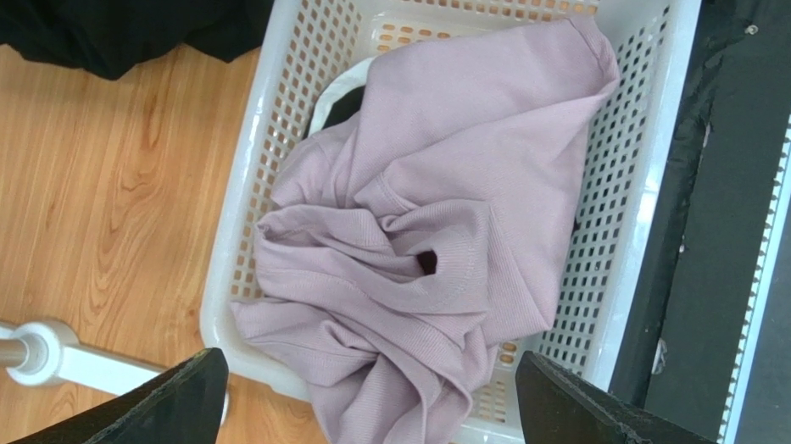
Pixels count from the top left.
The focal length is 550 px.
Input: Turning the photo upside down by spinning it 180 degrees, on which side would the black cloth at (97, 30) appear, right or left?
Output: right
Input: Pushed sideways the long way to the frame's border, which border does the black cloth at (97, 30) hit, right or left?
Output: right
